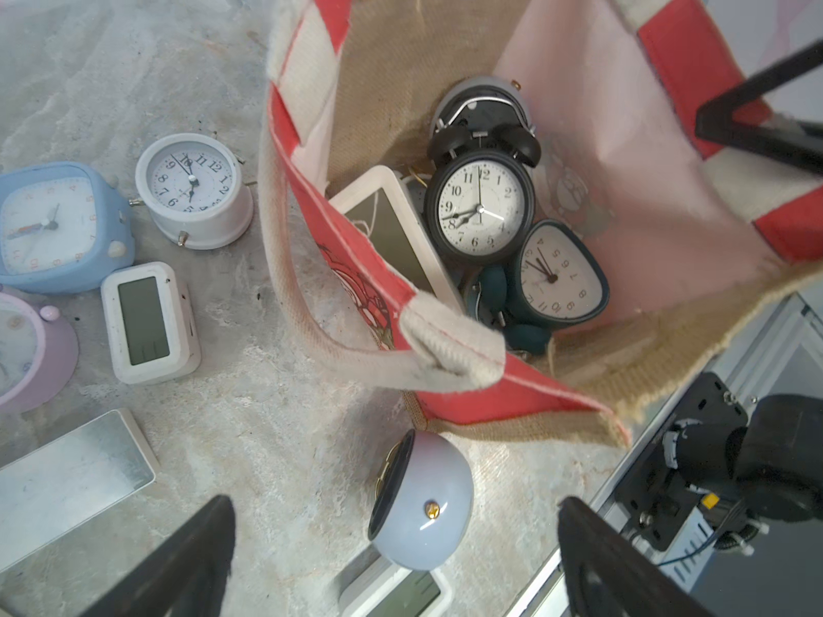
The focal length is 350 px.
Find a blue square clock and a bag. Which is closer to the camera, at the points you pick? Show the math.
Blue square clock: at (52, 217), depth ≈ 27.2 cm
Bag: at (618, 69), depth ≈ 21.8 cm
Depths: 21.8 < 27.2
Answer: bag
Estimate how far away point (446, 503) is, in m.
0.227
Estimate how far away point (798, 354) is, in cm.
45.4
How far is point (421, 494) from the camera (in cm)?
22.7
